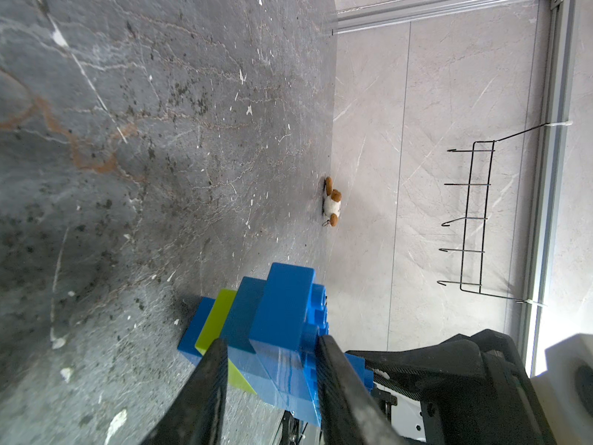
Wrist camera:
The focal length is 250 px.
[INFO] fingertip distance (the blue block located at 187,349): 6.8 centimeters.
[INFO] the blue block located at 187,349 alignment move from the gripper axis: 4.7 centimeters left and 3.9 centimeters down.
